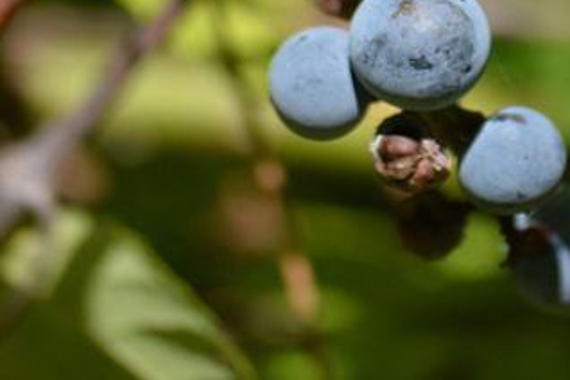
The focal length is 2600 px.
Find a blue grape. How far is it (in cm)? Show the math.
Location: (420, 42)
Edge pixels: (350, 49), (490, 34)
Span in the image = √((490 − 350)² + (49 − 34)²) = 141 px
Real span ≈ 1.1 cm
Distance from the camera = focal length × real span / span in the image = 2600 × 1.1 / 141 = 20.3 cm
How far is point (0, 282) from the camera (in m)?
0.296
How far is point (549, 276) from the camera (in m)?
0.238
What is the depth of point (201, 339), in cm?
28.5
